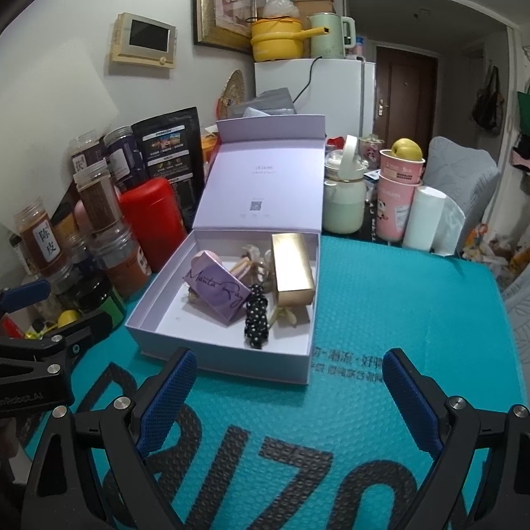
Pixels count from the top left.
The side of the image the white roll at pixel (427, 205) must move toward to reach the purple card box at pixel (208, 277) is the left.
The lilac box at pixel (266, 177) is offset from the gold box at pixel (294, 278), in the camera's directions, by 5 centimeters left, 18 centimeters up and 13 centimeters forward.
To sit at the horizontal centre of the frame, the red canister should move right.
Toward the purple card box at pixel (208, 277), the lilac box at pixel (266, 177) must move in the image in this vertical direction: down.
